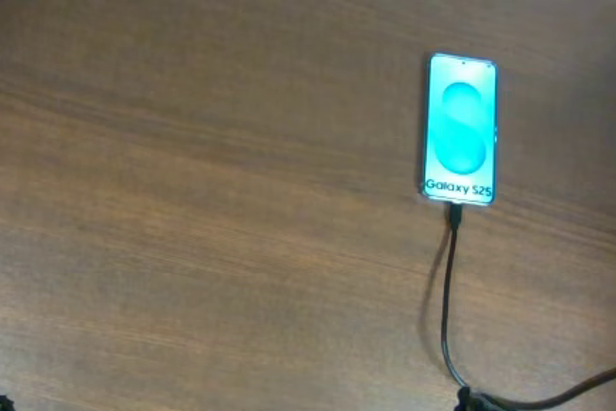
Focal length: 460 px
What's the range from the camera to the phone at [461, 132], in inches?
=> 17.4 in
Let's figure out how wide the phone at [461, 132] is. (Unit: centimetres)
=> 6.8 cm
